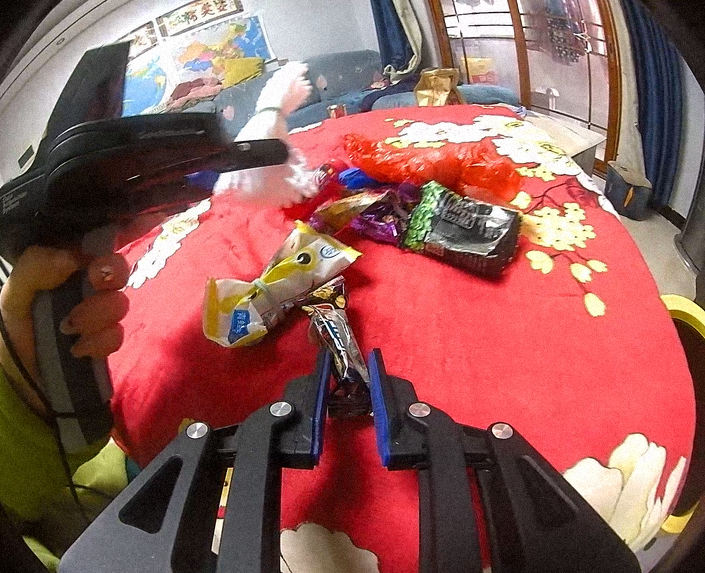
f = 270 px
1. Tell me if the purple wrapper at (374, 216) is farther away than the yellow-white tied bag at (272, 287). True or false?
True.
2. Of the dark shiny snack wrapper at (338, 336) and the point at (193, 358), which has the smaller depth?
Comparing the dark shiny snack wrapper at (338, 336) and the point at (193, 358), the smaller distance from the camera belongs to the dark shiny snack wrapper at (338, 336).
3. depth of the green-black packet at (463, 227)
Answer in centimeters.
The distance from the camera to the green-black packet at (463, 227) is 16.2 centimeters.
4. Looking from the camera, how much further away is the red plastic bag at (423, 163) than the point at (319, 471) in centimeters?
From the viewpoint, the red plastic bag at (423, 163) is farther than the point at (319, 471) by approximately 7.8 centimeters.
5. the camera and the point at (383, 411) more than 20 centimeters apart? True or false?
False.
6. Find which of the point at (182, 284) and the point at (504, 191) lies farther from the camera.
Seen from the camera, of the point at (182, 284) and the point at (504, 191) the further one is the point at (182, 284).
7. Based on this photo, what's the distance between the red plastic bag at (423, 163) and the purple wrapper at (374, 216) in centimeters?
The straight-line distance between the red plastic bag at (423, 163) and the purple wrapper at (374, 216) is 5.6 centimeters.
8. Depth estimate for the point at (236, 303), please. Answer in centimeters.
From the lens, the point at (236, 303) is about 15.5 centimeters away.
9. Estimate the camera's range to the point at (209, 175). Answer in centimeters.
The point at (209, 175) has a depth from the camera of 15.3 centimeters.
